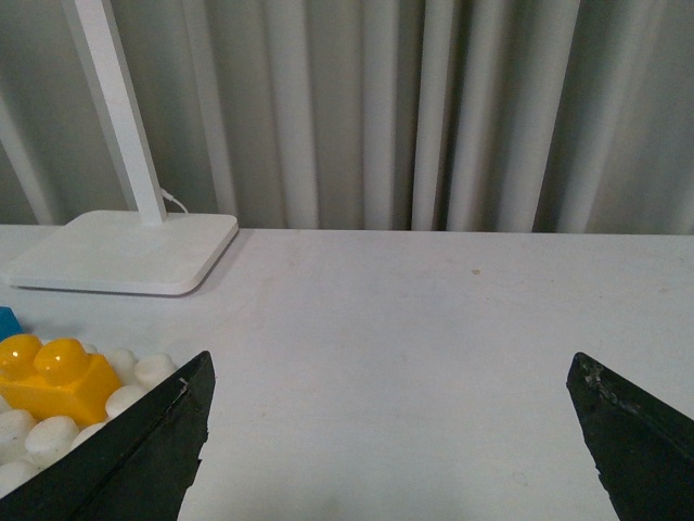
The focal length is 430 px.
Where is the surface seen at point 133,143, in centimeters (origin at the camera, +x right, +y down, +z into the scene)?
(-23.4, -13.4, 47.0)

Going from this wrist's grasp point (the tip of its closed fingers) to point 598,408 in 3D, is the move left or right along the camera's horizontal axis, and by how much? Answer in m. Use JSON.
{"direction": "right", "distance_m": 0.044}

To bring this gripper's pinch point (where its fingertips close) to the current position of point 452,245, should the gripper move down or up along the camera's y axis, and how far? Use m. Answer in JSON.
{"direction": "up", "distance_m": 0.046}

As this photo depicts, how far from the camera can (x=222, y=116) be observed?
0.520 metres

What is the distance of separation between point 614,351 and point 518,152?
0.823ft

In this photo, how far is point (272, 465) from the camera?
26.2 centimetres

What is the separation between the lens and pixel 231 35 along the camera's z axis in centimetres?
48.5

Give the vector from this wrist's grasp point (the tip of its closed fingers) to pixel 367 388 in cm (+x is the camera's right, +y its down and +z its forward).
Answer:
(0.6, 6.6, 21.4)

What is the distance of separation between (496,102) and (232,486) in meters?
0.455

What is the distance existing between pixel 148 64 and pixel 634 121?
1.891 ft

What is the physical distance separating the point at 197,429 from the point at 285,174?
49.1 cm

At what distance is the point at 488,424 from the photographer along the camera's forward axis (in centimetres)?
28.3

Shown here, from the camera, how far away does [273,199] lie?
58.8 cm

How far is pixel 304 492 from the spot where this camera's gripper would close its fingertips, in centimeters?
18.4

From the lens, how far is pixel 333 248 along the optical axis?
0.506m

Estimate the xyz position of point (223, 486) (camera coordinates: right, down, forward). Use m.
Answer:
(-0.072, 0.129, 0.250)

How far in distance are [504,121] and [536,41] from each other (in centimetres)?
8.7

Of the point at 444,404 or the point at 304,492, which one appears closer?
the point at 304,492

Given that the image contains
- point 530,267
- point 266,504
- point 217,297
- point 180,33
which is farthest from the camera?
point 180,33

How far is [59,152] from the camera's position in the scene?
1.897ft

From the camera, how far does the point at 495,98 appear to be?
47.9cm

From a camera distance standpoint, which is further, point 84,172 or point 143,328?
point 84,172

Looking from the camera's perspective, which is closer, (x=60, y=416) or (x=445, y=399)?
(x=60, y=416)

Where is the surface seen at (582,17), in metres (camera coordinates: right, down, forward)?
(0.243, -0.256, 0.441)

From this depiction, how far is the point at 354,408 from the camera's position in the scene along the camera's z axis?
29.8 centimetres

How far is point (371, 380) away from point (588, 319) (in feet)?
0.669

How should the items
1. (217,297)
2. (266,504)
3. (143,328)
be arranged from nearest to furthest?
(266,504), (143,328), (217,297)
